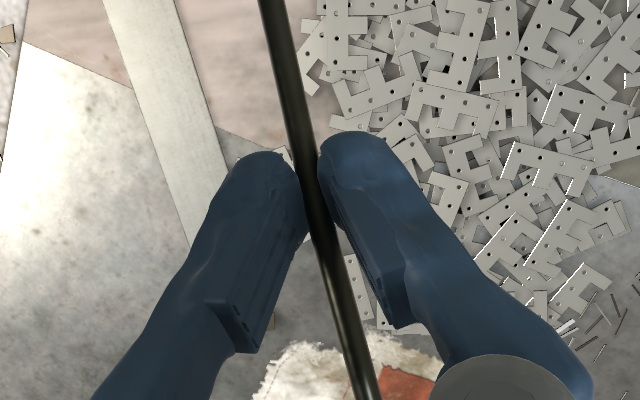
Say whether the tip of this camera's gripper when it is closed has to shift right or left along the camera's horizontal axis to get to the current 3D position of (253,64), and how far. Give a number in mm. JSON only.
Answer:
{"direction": "left", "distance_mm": 79}

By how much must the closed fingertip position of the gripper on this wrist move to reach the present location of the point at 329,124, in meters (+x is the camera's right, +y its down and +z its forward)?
(0.013, -0.087, 0.520)

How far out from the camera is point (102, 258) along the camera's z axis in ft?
2.418

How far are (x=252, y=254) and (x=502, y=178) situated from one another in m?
0.598

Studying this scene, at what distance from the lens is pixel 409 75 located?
2.015 ft

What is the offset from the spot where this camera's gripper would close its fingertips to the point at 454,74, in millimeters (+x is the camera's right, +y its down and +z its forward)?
(156, -139, 482)

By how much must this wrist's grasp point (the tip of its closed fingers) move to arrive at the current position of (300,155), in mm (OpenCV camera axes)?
(-3, -5, -7)

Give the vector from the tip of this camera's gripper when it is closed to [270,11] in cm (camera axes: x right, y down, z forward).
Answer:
(-0.9, -3.6, -0.8)

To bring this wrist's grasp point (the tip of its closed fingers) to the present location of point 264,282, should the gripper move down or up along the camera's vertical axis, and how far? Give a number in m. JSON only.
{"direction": "down", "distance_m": 0.020}

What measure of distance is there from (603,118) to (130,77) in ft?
1.869

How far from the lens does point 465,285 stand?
0.080 metres

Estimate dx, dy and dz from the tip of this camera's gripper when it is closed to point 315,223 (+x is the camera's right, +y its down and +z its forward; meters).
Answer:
(0.000, 0.010, -0.007)

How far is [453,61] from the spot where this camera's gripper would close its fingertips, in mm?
526

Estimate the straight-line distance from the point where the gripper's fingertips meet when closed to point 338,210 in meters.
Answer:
0.016

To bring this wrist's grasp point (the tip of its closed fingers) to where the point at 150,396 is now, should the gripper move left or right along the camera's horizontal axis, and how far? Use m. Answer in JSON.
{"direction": "left", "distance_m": 0.024}

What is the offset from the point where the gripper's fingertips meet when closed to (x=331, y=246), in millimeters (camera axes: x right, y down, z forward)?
(4, 15, -7)

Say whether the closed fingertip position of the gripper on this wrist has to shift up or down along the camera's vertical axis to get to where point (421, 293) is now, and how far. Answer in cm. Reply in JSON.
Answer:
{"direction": "down", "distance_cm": 1.9}

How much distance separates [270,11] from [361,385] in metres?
0.085

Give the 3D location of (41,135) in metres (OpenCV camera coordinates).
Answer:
(-0.364, -0.084, 0.690)

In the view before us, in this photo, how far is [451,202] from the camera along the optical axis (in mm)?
652
